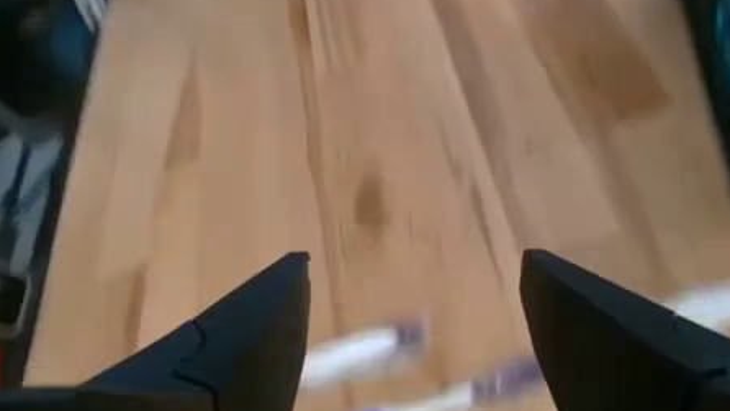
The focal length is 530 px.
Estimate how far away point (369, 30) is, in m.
0.35
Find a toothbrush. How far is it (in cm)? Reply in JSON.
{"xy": [372, 351], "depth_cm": 23.3}
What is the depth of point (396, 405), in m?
0.22
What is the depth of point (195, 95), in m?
0.40
